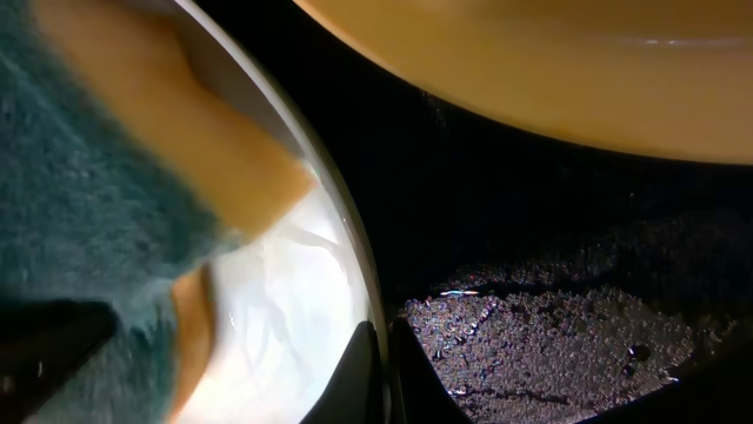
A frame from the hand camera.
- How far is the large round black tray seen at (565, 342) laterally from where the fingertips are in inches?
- right: 1.9 inches
